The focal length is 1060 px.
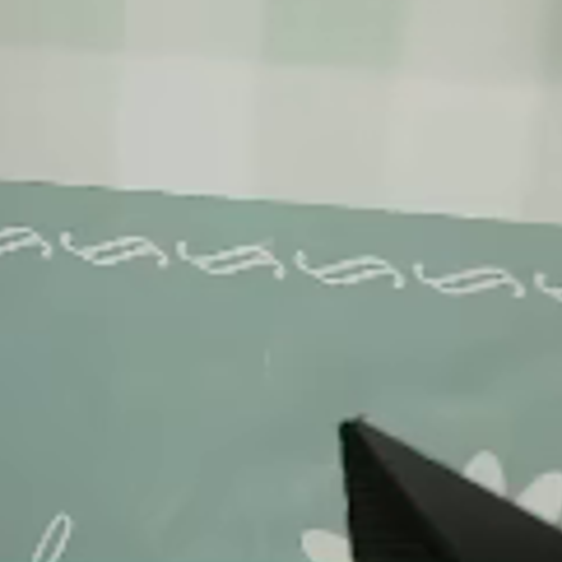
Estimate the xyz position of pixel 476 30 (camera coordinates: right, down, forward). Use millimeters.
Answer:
(56, -73, 316)

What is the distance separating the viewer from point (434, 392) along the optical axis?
346 mm

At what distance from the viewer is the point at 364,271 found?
334mm

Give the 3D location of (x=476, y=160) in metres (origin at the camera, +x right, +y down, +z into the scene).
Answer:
(0.057, -0.036, 0.326)

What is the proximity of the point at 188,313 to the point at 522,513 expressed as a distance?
188 millimetres

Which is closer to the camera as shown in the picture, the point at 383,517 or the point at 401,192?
the point at 383,517

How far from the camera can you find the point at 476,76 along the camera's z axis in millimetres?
319

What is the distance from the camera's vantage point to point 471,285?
0.337 meters

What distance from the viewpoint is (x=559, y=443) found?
0.352 metres

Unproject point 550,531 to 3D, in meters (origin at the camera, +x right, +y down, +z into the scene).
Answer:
(0.036, 0.034, 0.153)

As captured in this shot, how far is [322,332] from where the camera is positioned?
0.339 meters

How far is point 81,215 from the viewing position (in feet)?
1.067

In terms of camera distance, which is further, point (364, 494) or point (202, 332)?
point (202, 332)

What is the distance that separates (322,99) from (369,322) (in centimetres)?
7.1

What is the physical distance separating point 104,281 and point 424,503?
188 mm

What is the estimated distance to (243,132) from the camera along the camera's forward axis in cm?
32.1

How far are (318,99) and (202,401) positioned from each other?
0.102m

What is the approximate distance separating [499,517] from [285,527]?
207mm

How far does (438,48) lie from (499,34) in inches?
0.68

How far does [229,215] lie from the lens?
1.074 ft

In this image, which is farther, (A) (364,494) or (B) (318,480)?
(B) (318,480)
